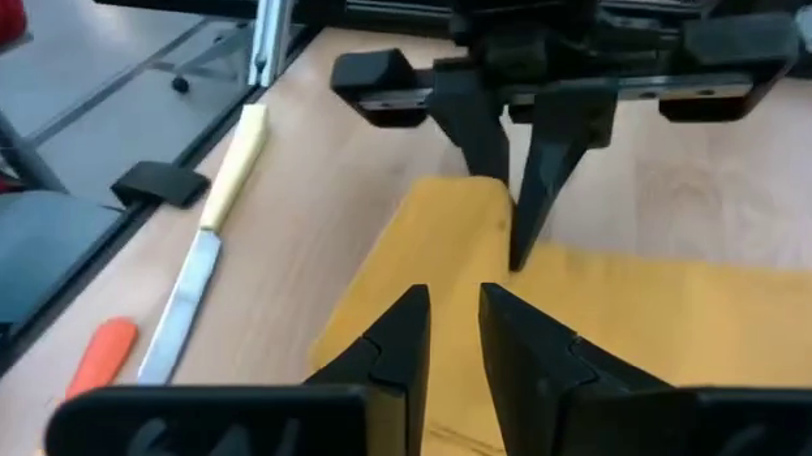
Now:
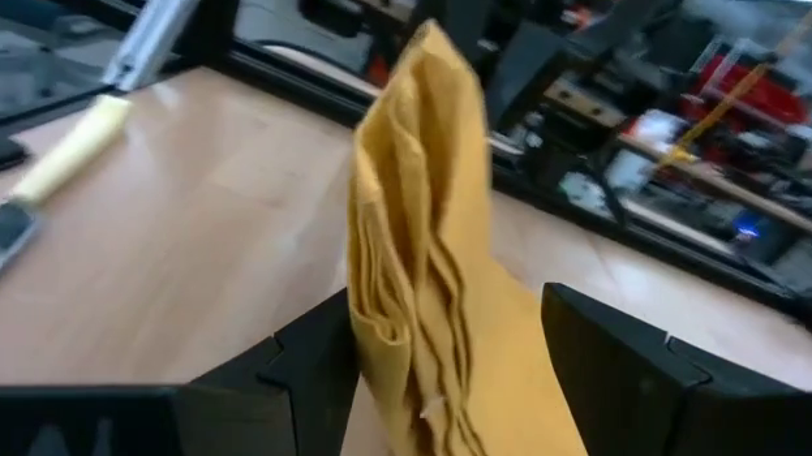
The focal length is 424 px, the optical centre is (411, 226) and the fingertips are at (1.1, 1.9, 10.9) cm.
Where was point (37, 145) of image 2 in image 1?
[211, 171]
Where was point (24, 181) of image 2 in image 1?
[205, 212]
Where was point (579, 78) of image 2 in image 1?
out of view
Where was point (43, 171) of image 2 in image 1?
[215, 198]
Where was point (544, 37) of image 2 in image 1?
out of view
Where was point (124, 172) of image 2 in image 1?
[275, 172]
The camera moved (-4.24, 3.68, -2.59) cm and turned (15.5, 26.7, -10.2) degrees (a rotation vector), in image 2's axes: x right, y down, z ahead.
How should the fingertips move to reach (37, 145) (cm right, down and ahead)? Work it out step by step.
In image 1: (211, 171)
Lens distortion: small
Corrected for the turn = (211, 171) rotated by (-15.5, -26.7, 10.2) degrees = (-113, 216)
Disparity in x = -113 - 37 = -150 px
Pixels from centre = -113 - 411 = -524 px
Depth = (focal length * move right - pixels from centre * move ahead) / disparity = (424 * (-4.24) - (-524) * (-2.59)) / (-150) = (-1797.76 - 1357.16) / (-150) = -3154.92 / (-150) = 21.0 cm
Right of the camera ≈ -18.8 cm
Down from the camera ≈ -4.1 cm
Offset = (right, down, depth) - fingertips = (-18.8, -4.1, 21.0) - (1.1, 1.9, 10.9) = (-19.9, -6.0, 10.1) cm
Between the fingers? no
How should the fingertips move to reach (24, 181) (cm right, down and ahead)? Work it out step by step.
In image 1: (205, 212)
Lens distortion: small
Corrected for the turn = (205, 212) rotated by (-15.5, -26.7, 10.2) degrees = (-155, 272)
Disparity in x = -155 - 24 = -179 px
Pixels from centre = -155 - 411 = -566 px
Depth = (focal length * move right - pixels from centre * move ahead) / disparity = (424 * (-4.24) - (-566) * (-2.59)) / (-179) = (-1797.76 - 1465.94) / (-179) = -3263.7 / (-179) = 18.2 cm
Right of the camera ≈ -16.9 cm
Down from the camera ≈ -2.0 cm
Offset = (right, down, depth) - fingertips = (-16.9, -2.0, 18.2) - (1.1, 1.9, 10.9) = (-18.0, -3.9, 7.3) cm
Between the fingers? no
